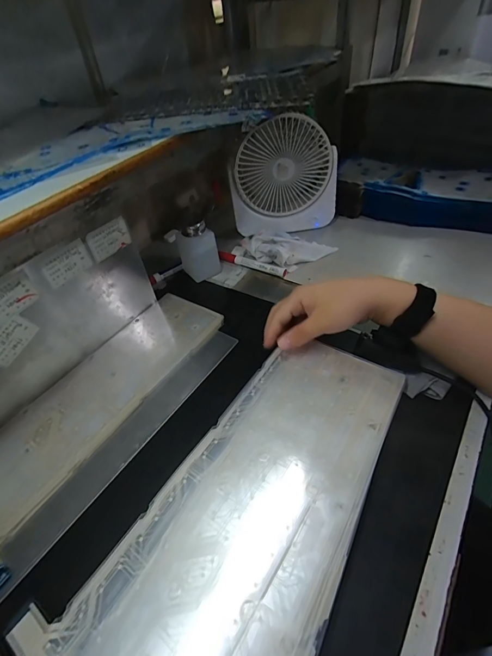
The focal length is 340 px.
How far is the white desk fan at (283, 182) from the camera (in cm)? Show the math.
Opposite edges: (283, 113), (283, 232)
Actual span across the line of sight ≈ 21.1 cm
Span in pixels = 232 − 113 = 119 px
Distance from the camera = focal length × actual span ÷ span in pixels = 340 × 21.1 ÷ 119 = 60.3 cm
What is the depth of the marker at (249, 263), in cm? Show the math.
Opposite edges: (218, 255), (286, 274)
Actual span across the line of sight ≈ 12.4 cm
Span in pixels = √((286 − 218)² + (274 − 255)²) = 71 px
Distance from the camera = focal length × actual span ÷ span in pixels = 340 × 12.4 ÷ 71 = 59.4 cm
